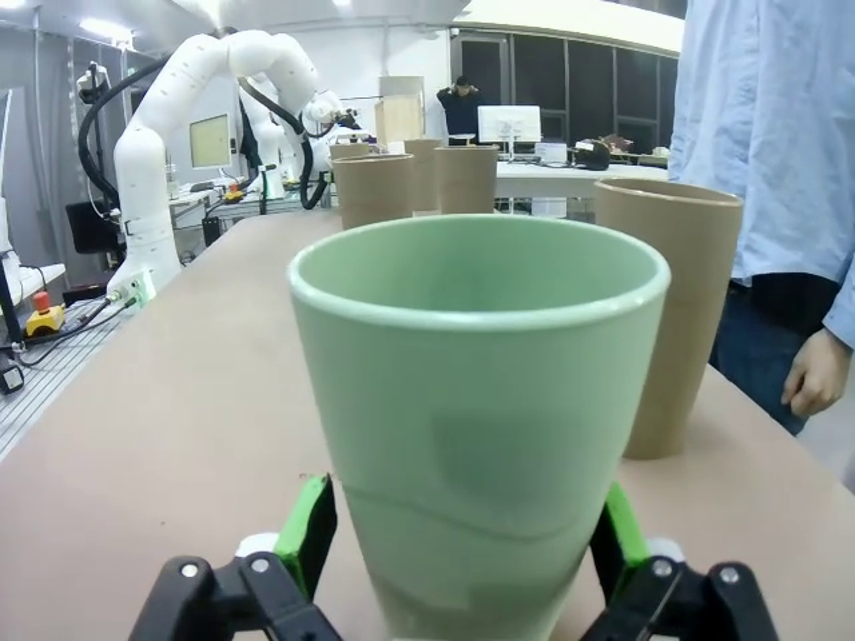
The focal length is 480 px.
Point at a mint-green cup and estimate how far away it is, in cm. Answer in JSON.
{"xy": [478, 346], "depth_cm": 6.4}
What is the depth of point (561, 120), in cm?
612.6
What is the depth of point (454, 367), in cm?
6.6
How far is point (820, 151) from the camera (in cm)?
39.8
